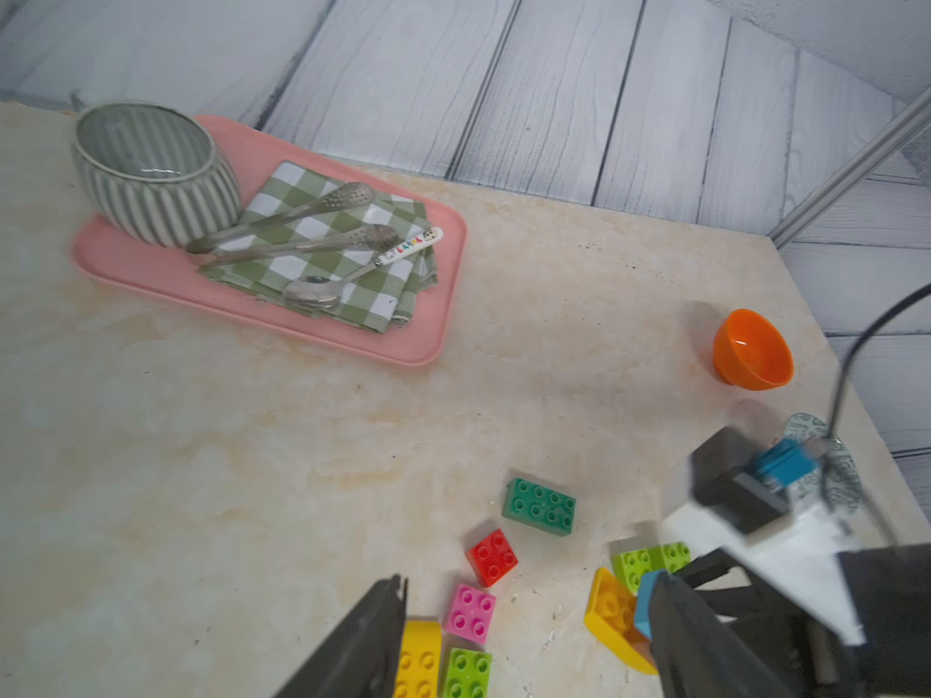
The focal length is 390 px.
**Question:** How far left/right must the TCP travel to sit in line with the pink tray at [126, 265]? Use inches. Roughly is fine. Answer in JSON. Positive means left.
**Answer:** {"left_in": 13}

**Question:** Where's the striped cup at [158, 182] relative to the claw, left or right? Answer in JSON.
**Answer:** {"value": "left"}

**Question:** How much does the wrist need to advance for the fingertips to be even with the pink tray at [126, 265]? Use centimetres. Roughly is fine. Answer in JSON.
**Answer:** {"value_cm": 26}

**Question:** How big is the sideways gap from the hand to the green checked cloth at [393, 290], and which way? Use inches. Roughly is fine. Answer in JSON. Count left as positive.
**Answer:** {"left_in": 5}

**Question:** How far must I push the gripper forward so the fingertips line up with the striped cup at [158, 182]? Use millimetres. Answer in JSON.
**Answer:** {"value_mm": 254}

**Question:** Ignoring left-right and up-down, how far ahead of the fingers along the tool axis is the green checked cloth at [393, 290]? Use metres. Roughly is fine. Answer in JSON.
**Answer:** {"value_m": 0.32}

